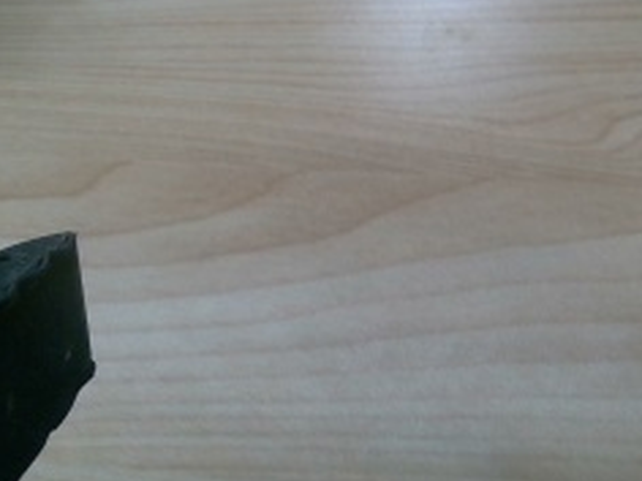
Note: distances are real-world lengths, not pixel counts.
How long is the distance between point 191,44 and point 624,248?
0.153m

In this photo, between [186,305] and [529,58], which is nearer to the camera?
[186,305]

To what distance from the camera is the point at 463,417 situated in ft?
0.453

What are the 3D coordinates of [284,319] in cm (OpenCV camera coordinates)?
(-0.9, 2.0, 15.2)

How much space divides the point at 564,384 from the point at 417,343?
0.116ft

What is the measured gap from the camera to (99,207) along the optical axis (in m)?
0.172

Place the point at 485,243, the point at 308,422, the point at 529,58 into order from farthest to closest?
the point at 529,58, the point at 485,243, the point at 308,422

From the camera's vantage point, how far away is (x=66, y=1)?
221 mm

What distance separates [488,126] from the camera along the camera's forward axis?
0.179m

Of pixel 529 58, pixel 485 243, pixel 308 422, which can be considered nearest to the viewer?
pixel 308 422

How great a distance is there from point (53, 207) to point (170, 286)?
0.047 m

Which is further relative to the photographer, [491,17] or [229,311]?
[491,17]

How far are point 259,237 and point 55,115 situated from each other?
0.279ft

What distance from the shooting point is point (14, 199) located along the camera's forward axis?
6.91 inches

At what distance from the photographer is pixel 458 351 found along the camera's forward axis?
14.6 centimetres

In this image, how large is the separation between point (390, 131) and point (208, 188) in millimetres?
58

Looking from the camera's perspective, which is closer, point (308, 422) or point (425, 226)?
point (308, 422)

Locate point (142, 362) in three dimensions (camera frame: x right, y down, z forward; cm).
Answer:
(-4.4, 3.0, 14.8)

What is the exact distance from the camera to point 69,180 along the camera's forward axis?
7.00 inches

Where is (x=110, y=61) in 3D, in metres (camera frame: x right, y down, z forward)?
(-0.073, -0.063, 0.203)

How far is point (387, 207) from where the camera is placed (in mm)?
167

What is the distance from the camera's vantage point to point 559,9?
20.4cm
